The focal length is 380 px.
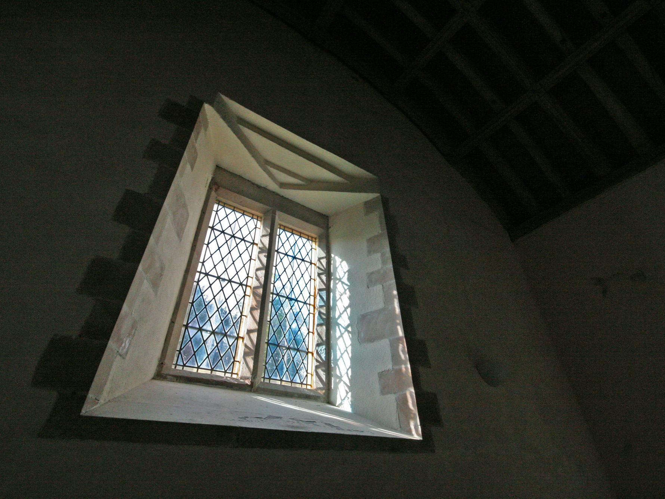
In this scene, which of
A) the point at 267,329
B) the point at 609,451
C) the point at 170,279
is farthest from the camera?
the point at 609,451

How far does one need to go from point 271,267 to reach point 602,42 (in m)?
3.21

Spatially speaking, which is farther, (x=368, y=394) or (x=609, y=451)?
(x=609, y=451)

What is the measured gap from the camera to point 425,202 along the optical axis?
3.10m

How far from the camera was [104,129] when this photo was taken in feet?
5.20

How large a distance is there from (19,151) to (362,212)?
1933mm

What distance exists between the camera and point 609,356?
2.92 m

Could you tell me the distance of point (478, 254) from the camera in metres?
3.22

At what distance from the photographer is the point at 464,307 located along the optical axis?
2590mm

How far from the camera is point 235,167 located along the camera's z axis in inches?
101

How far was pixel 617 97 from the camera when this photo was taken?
3.36m

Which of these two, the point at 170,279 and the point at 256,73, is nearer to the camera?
the point at 170,279

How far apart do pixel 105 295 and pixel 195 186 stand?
101 centimetres

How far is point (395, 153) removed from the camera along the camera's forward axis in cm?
327

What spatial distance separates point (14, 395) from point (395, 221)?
2.15 m

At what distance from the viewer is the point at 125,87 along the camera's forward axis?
1792mm

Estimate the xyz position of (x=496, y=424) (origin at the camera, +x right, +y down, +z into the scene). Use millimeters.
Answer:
(905, 966, 2075)

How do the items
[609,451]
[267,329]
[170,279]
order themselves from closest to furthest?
1. [170,279]
2. [267,329]
3. [609,451]

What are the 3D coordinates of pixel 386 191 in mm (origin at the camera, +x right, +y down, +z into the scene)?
(402, -429, 2789)

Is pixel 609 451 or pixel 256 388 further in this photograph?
pixel 609 451

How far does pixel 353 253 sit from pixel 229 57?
1.51 meters

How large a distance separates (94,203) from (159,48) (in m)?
1.17

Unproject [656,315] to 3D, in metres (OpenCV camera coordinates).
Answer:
(2.43, 0.49, 2.80)
